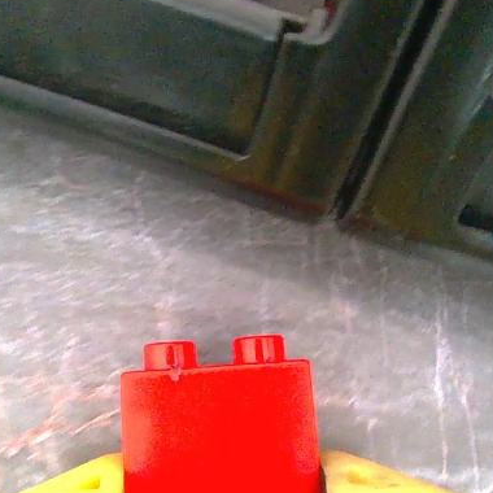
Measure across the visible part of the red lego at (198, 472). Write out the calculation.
Real size ≈ 3.2 cm
Edge pixels: (124, 476), (319, 467)
Apparent size = √((319 - 124)² + (476 - 467)²) = 195 px
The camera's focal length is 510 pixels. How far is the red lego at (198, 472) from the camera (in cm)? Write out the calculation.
Distance from the camera = focal length · real size / apparent size = 510 · 3.2 / 195 = 8.4 cm
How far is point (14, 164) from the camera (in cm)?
10.9
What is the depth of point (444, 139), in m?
0.066
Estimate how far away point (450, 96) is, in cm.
6.2
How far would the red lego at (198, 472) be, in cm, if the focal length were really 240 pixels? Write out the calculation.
Distance from the camera = focal length · real size / apparent size = 240 · 3.2 / 195 = 3.9 cm
